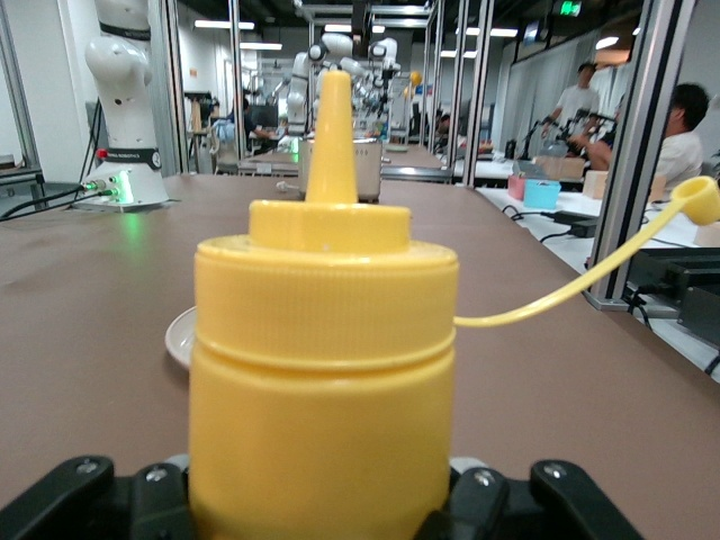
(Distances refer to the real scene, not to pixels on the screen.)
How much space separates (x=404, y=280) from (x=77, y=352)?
469 mm

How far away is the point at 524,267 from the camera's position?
29.96 inches

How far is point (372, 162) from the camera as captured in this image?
4.208ft

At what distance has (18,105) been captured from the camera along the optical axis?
66.58 inches

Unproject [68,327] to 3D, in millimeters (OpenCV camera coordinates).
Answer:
(-332, 63, 487)

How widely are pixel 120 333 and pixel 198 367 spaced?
18.18 inches

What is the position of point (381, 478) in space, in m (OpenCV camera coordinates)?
(0.004, 0.041, 0.086)

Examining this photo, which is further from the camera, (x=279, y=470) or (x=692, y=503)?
(x=692, y=503)

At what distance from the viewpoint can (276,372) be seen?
7.9 centimetres

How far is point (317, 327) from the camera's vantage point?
0.08 meters

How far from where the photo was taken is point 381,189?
1551 millimetres

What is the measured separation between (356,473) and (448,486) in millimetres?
33

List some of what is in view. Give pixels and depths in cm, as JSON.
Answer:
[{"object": "bottle", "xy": [323, 372], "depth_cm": 8.1}]

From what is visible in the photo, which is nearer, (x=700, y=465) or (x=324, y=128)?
(x=324, y=128)

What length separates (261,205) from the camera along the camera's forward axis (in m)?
0.09

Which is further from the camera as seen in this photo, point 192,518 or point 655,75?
point 655,75

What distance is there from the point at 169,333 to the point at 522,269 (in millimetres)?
567

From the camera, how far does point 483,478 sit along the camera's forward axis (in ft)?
0.35
